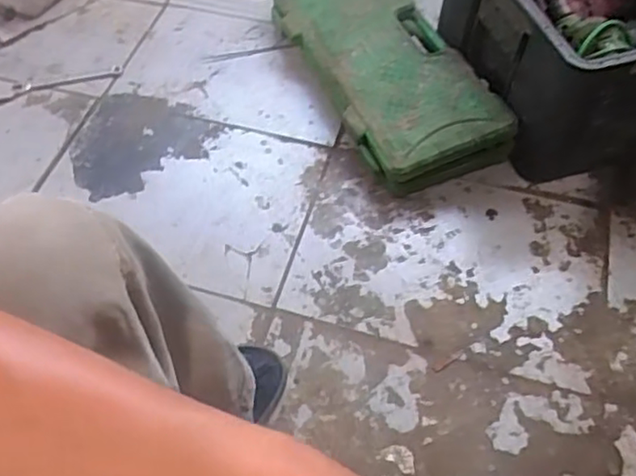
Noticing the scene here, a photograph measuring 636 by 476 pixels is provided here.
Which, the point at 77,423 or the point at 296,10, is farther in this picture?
the point at 296,10

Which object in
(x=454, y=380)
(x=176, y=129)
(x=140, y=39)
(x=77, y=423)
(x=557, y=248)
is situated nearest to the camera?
(x=77, y=423)

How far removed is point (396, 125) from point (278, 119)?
207mm

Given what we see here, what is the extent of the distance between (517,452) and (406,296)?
22.6 cm

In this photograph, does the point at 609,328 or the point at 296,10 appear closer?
the point at 609,328

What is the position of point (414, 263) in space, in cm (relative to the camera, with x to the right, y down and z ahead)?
(12.9, 3.4, 88.4)

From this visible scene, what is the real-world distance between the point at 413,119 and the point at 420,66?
9.7 cm

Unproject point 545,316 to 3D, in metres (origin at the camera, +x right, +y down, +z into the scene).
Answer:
(0.284, 0.099, 0.837)

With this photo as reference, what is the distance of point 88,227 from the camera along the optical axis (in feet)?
1.01

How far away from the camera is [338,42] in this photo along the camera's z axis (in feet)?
3.41

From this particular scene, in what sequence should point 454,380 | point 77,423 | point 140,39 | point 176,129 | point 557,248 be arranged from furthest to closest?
point 140,39, point 176,129, point 557,248, point 454,380, point 77,423

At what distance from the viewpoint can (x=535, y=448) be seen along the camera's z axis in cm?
74.5

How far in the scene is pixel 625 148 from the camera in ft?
3.12

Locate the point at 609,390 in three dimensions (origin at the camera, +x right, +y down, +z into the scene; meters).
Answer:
(0.337, 0.179, 0.782)

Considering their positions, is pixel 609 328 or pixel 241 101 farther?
pixel 241 101

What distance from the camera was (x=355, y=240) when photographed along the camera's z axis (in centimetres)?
90.6

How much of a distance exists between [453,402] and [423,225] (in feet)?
0.84

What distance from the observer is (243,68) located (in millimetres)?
1114

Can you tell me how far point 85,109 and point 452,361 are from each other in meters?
0.70

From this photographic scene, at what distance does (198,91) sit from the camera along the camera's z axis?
108.7cm

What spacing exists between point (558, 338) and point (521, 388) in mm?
85

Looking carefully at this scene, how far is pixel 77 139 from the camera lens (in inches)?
39.41

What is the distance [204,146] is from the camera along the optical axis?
1008 mm
